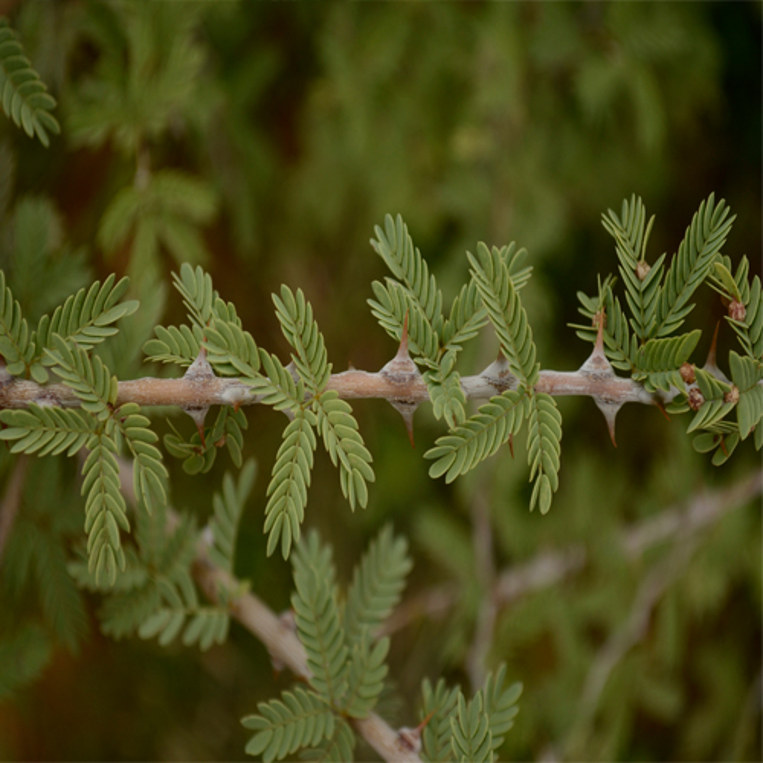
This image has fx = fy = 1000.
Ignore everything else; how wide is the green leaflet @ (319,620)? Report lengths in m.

0.007 m

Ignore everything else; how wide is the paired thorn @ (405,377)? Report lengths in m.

0.005 m

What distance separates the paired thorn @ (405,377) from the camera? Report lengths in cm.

13.3 cm

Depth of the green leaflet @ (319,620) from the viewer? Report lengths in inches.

5.9 in

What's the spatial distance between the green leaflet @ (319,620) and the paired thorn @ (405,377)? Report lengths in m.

0.042 m

